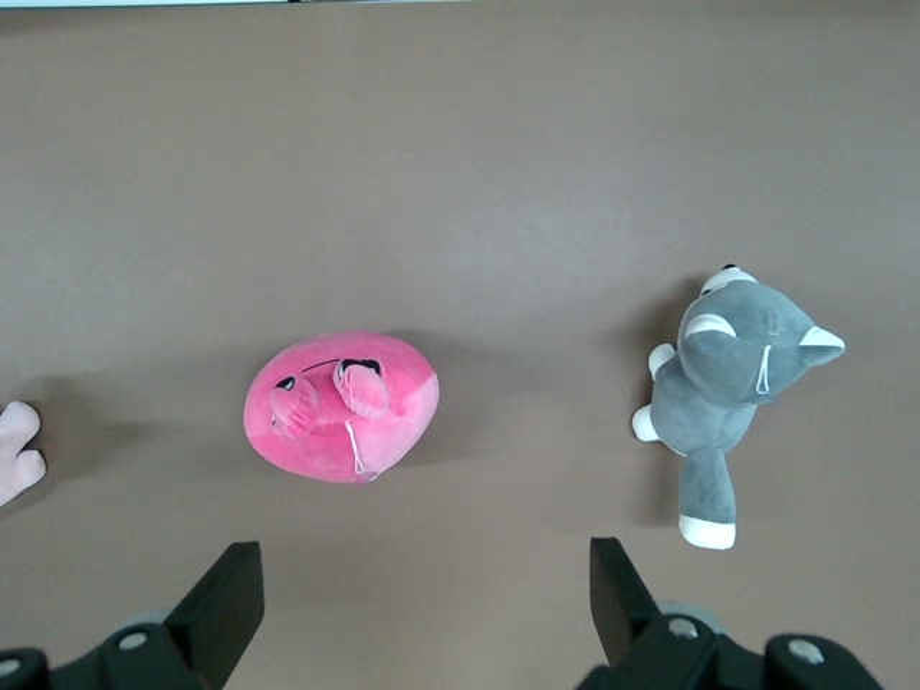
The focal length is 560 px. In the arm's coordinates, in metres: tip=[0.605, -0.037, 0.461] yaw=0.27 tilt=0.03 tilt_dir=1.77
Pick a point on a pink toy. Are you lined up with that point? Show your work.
Pink toy: at (339, 406)
Going straight down, the gripper lands at: (449, 366)
Gap right in the image ≈ -0.089 m
Gap up in the image ≈ -0.013 m
Image right, in the arm's axes = (cos(yaw), sin(yaw)) = (cos(0.27), sin(0.27)) = (0.964, 0.267)
Image up, in the arm's axes = (-sin(yaw), cos(yaw)) = (-0.267, 0.964)
Move = gap right * image right + gap up * image up = -0.089 * (0.964, 0.267) + (-0.013) * (-0.267, 0.964) = (-0.082, -0.036) m
Target = tip + move = (0.605, -0.037) + (-0.082, -0.036) = (0.523, -0.073) m
Distance to move = sqrt((-0.082)^2 + (-0.036)^2) = 0.090 m
Lined up (within 0.02 m)? 0.090 >= 0.02, so no
